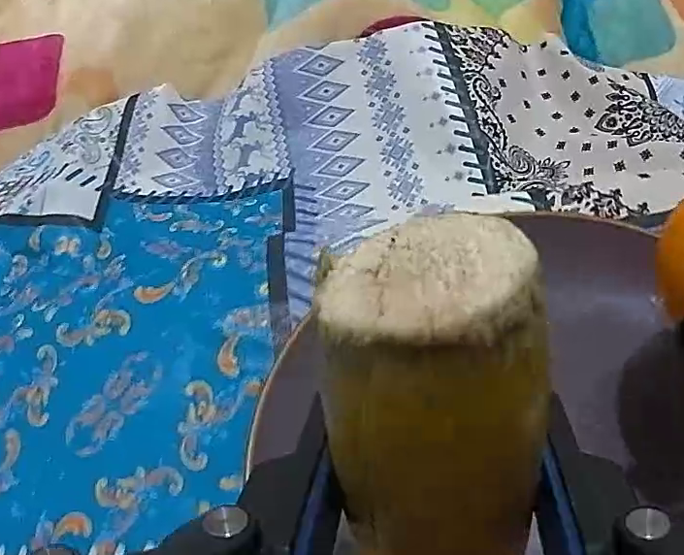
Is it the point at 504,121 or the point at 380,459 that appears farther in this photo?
the point at 504,121

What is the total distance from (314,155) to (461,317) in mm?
295

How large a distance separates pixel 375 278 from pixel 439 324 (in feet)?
0.043

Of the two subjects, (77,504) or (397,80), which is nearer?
(77,504)

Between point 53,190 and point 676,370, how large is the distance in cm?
33.6

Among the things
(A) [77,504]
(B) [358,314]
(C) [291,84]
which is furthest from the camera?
(C) [291,84]

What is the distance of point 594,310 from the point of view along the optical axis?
202 millimetres

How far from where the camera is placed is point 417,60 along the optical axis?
13.69 inches

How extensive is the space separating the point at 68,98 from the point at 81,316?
0.786 feet

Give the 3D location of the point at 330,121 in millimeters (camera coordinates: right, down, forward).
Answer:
(-9, -95, 360)

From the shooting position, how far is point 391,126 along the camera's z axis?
348 mm

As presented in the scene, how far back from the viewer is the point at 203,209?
351 millimetres

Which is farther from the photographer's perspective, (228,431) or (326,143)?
(326,143)

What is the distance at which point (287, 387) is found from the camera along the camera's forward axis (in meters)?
0.181

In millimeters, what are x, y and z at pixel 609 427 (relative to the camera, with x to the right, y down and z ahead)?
(86, 50, 178)

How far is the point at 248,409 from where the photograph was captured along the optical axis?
0.650 ft

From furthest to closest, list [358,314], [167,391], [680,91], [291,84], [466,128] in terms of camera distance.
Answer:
1. [680,91]
2. [291,84]
3. [466,128]
4. [167,391]
5. [358,314]

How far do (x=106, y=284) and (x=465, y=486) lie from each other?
190 millimetres

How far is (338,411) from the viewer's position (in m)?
0.083

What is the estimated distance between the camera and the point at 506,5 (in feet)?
1.426

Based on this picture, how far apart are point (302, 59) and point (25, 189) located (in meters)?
0.193

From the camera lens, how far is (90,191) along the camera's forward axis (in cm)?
33.7

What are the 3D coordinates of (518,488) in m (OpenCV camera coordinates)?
(0.027, 0.033, 0.086)
